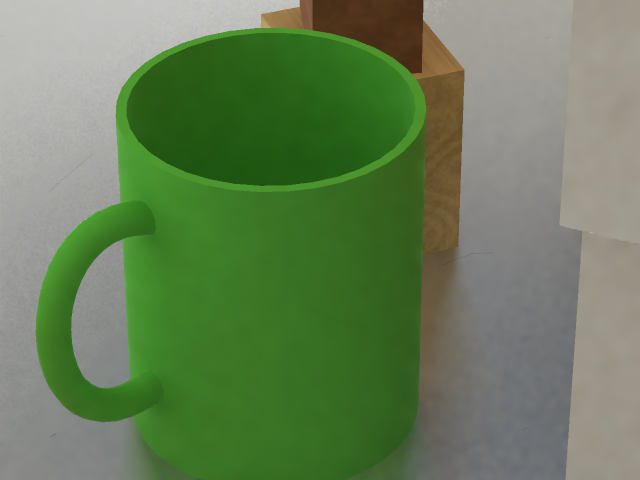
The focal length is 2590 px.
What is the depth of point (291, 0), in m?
0.99
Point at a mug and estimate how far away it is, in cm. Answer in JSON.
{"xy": [259, 274], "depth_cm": 71.2}
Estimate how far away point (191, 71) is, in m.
0.77
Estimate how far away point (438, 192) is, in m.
0.84
